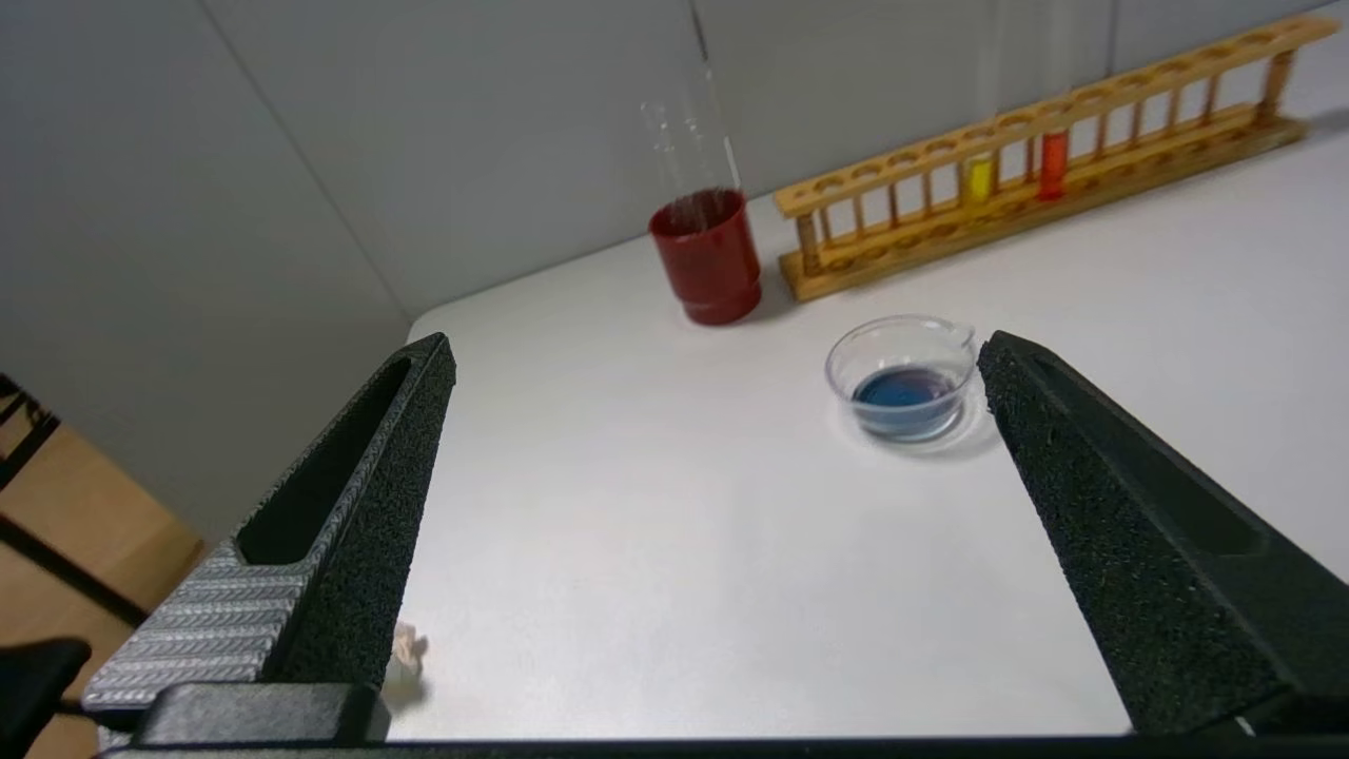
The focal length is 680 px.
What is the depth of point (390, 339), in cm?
80.4
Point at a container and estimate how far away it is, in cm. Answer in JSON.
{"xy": [896, 320], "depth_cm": 43.9}
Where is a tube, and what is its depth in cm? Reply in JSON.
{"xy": [1053, 162], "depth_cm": 51.6}
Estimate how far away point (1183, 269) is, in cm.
44.9
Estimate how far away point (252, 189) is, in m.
0.682
